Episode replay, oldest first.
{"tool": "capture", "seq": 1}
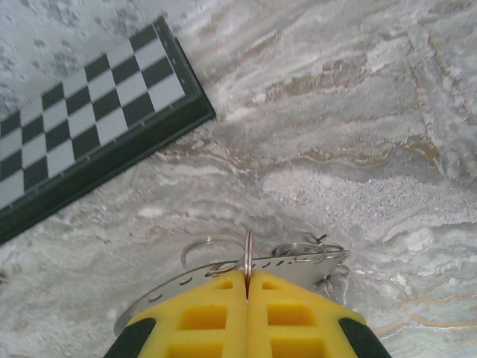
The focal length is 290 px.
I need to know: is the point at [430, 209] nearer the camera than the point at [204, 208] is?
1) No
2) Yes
2

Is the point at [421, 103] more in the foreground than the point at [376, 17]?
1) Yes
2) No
1

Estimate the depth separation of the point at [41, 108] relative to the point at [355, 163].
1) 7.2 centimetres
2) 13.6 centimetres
2

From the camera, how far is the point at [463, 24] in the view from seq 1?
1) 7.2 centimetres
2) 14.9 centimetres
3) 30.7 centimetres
3

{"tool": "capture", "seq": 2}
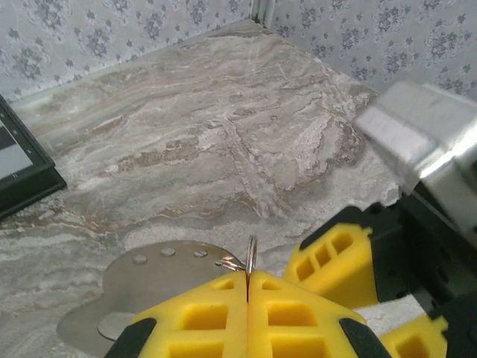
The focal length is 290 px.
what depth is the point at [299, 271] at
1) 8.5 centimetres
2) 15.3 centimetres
2

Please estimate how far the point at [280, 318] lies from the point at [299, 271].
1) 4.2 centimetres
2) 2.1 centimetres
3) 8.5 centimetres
3

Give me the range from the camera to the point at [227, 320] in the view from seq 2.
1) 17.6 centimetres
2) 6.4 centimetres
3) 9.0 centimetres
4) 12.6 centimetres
2

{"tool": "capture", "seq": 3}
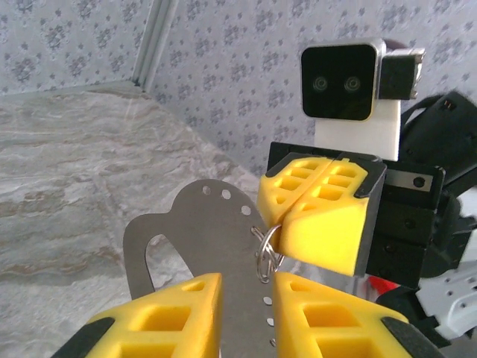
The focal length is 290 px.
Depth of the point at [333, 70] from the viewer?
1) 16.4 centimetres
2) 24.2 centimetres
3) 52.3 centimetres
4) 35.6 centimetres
1

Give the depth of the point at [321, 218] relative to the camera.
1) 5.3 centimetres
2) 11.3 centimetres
2

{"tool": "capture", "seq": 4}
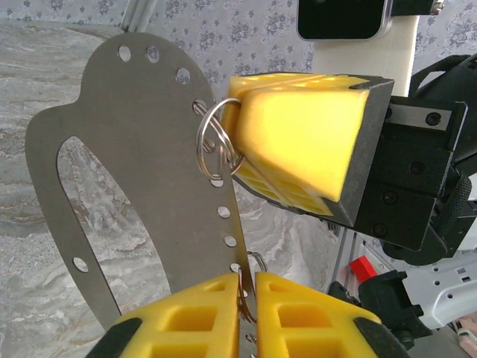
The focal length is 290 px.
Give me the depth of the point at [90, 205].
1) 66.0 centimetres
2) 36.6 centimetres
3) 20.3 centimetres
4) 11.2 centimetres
2

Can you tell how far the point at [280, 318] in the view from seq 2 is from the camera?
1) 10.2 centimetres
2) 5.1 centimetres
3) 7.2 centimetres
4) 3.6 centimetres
3

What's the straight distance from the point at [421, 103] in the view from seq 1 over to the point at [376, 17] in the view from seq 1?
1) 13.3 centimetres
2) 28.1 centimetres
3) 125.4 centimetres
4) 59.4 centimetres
1

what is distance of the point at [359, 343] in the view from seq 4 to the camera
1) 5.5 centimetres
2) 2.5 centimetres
1

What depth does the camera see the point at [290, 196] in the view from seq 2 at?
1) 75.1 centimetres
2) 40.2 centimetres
2

